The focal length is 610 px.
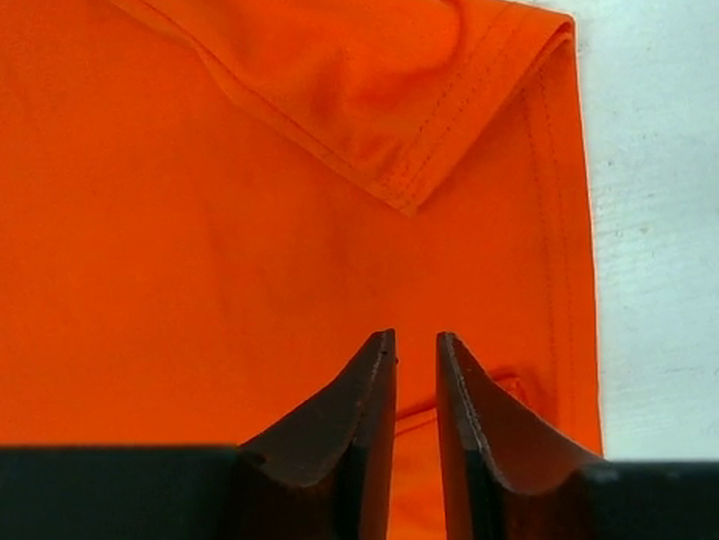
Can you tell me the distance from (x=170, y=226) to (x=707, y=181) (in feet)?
0.614

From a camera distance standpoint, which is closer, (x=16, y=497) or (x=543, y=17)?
(x=16, y=497)

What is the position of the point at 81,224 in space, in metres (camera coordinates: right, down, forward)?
(-0.096, -0.016, 0.223)

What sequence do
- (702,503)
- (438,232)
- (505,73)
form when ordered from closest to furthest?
(702,503), (505,73), (438,232)

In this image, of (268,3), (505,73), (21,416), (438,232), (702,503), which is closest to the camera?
(702,503)

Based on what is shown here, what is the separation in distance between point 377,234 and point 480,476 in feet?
0.510

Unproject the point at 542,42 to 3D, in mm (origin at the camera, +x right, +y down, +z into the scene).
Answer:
(52, -64, 168)

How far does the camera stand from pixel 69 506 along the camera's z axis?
0.111 ft

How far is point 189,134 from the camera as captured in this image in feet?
0.688

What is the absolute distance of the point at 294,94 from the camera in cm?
18.9

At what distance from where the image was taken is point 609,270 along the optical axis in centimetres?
21.3

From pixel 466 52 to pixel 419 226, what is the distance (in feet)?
0.205

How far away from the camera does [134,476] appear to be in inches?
1.36

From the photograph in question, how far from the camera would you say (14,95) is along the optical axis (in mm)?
210

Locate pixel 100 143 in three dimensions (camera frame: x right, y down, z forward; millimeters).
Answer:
(-86, -42, 213)

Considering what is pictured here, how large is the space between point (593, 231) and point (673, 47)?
0.213 feet

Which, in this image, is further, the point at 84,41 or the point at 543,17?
the point at 84,41

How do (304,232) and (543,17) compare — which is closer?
(543,17)

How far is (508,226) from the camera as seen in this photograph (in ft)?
0.690

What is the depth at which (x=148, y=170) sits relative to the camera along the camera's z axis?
215mm

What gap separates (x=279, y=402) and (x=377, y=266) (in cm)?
6.7

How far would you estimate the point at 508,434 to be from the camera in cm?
8.3
